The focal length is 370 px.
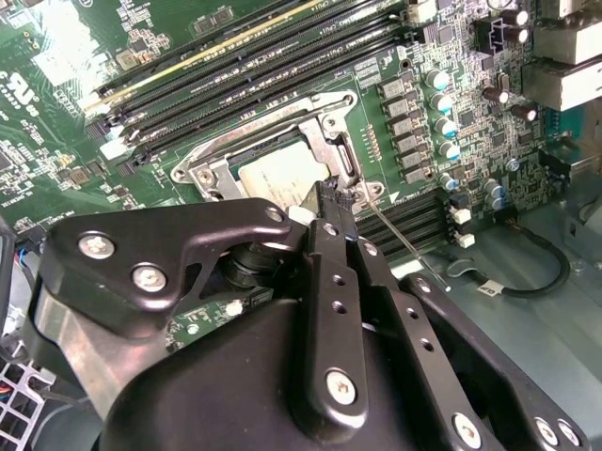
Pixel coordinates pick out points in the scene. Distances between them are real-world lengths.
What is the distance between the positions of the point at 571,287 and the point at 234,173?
187 millimetres

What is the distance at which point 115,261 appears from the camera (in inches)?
2.87

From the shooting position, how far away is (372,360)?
85mm

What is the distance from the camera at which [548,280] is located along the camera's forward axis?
20.2cm

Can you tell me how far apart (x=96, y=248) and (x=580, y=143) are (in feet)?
0.785

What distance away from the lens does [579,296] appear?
7.48 inches

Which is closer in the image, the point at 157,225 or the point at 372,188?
the point at 157,225

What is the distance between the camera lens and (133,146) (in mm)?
172

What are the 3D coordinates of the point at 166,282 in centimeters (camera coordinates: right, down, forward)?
(-2.7, 1.2, 7.5)

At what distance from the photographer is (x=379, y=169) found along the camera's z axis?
0.686 ft

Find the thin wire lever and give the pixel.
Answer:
[403,240]

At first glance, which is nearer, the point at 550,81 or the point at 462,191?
the point at 550,81

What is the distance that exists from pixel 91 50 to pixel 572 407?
0.842ft

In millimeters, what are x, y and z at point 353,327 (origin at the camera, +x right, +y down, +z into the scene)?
(12, 23, 82)

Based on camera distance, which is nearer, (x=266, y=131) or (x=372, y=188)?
(x=266, y=131)

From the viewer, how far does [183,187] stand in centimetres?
19.7

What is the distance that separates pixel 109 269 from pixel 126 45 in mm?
128

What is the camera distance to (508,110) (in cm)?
20.2
